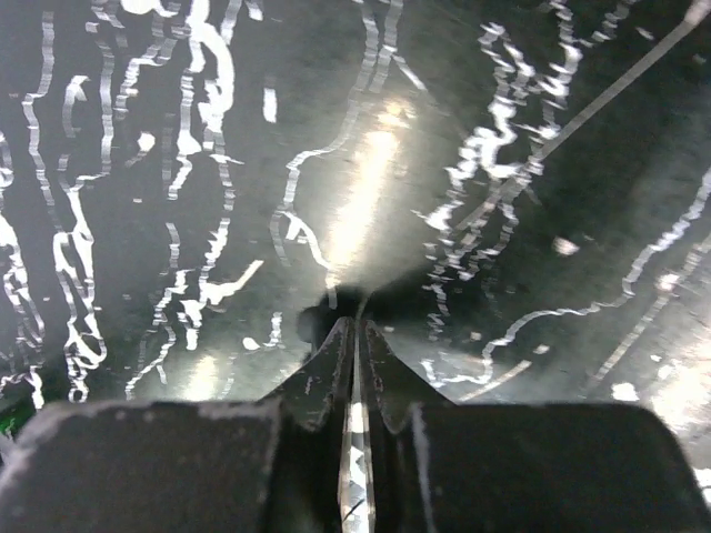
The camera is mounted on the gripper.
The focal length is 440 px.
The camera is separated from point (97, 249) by 201 mm.
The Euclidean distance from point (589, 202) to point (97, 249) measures 203 mm.
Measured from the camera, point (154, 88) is 159 mm away.
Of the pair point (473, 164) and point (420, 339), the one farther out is point (420, 339).
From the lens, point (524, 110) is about 116 mm away.
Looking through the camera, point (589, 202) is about 117 mm away.
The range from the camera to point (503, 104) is 117 mm.
